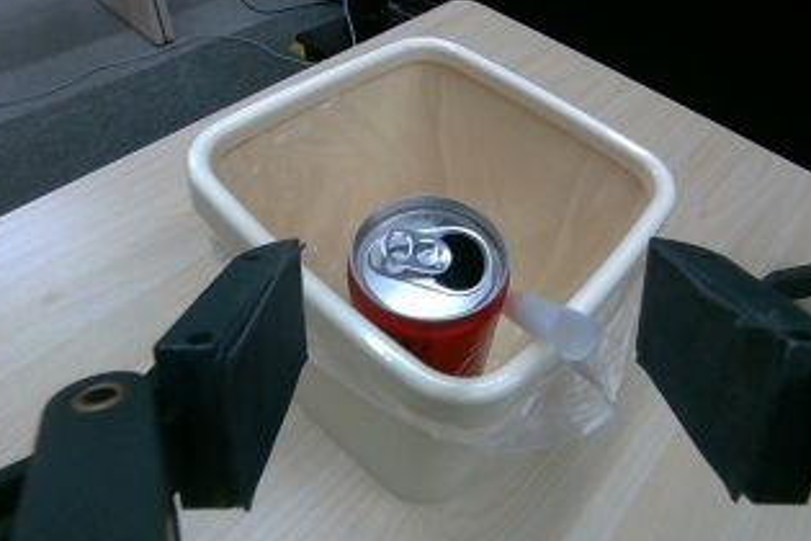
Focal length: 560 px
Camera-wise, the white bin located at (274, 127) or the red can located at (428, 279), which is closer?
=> Pretty sure it's the red can.
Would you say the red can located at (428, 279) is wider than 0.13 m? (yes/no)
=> no
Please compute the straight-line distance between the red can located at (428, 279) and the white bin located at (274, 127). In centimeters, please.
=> roughly 10.9 cm
